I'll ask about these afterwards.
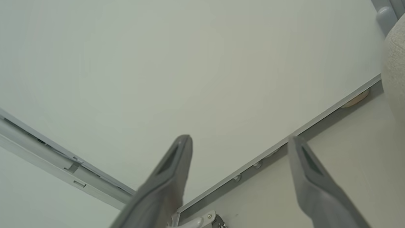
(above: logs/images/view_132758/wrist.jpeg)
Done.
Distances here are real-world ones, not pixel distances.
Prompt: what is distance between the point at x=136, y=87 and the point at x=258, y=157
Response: around 16.5 inches

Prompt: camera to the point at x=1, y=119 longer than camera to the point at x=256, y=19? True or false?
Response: true

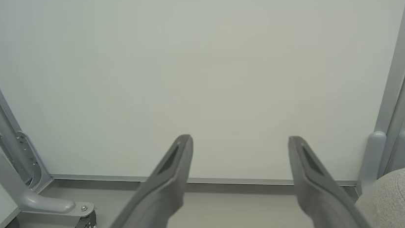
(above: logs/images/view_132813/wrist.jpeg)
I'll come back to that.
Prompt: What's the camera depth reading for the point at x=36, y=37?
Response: around 21.7 inches

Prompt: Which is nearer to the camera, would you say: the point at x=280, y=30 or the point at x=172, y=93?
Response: the point at x=280, y=30

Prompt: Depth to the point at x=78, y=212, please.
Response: around 24.6 inches

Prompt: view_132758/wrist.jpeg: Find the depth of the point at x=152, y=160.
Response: around 31.2 inches

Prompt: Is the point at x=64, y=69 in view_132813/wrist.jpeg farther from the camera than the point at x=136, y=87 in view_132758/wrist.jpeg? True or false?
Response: false

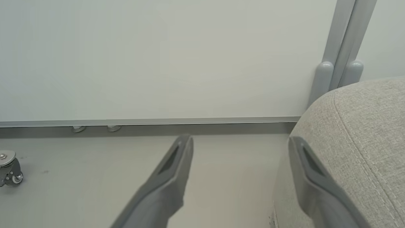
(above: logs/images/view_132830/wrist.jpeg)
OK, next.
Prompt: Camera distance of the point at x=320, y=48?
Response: around 18.4 inches

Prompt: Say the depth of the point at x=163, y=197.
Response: around 3.3 inches

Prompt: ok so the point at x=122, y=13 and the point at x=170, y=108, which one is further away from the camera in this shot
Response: the point at x=170, y=108

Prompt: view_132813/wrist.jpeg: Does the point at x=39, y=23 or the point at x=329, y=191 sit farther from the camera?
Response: the point at x=39, y=23

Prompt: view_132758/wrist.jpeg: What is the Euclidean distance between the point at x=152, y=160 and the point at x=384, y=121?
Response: around 26.6 inches

